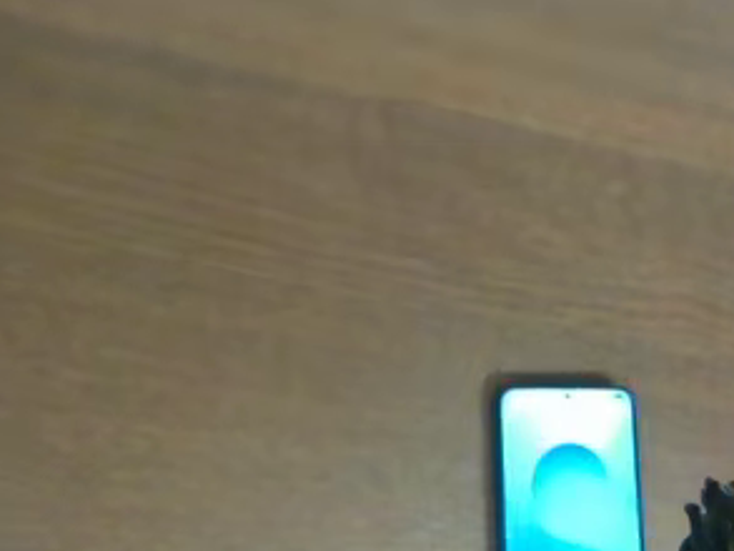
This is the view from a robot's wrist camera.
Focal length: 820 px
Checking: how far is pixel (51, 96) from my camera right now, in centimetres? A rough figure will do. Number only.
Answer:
37
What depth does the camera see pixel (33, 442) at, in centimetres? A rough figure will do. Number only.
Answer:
35
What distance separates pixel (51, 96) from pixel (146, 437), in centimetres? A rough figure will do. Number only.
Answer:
16
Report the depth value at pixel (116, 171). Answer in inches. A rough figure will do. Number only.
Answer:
15
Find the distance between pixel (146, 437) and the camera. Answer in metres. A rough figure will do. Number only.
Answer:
0.36
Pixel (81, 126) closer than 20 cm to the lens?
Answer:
no
